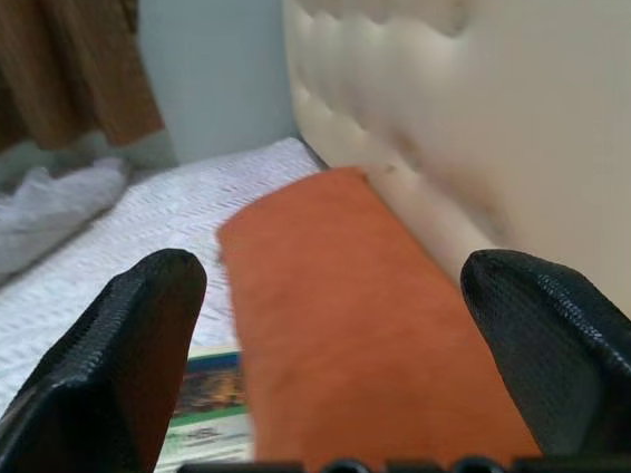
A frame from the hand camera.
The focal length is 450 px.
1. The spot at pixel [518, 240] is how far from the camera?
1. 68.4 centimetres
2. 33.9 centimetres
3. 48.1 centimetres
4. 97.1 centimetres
2
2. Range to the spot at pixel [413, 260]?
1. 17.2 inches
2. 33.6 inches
1
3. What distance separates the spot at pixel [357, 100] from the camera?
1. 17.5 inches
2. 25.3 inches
2
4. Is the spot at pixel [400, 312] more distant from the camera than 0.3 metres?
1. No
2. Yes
2
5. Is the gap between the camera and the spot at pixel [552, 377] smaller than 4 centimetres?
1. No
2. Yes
1
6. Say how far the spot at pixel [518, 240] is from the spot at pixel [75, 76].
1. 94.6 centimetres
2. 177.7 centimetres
1
